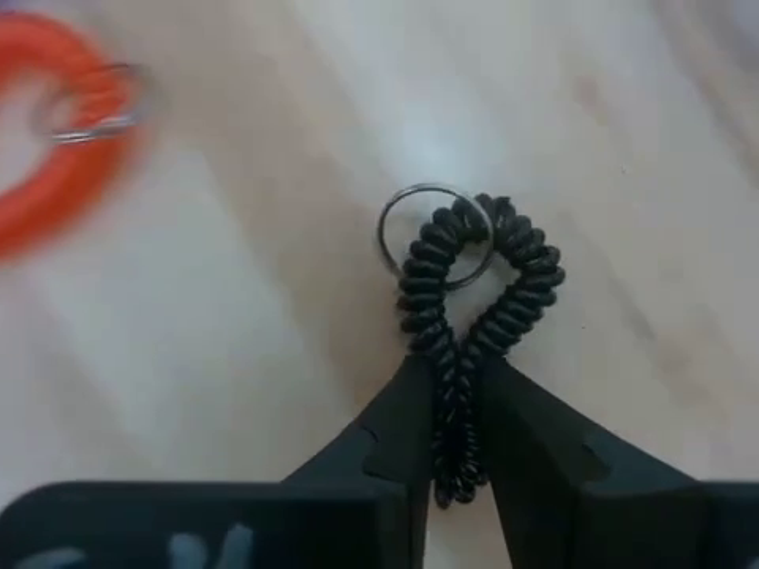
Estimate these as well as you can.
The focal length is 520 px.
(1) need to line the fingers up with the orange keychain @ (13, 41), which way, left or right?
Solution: Easy: left.
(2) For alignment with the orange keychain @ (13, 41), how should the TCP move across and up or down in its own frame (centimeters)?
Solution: Go 9.2 cm left and 6.6 cm up.
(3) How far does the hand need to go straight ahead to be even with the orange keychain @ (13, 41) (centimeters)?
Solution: 2.1 cm along the approach axis.
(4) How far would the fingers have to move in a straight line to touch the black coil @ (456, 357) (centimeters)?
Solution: It measures 0.4 cm.
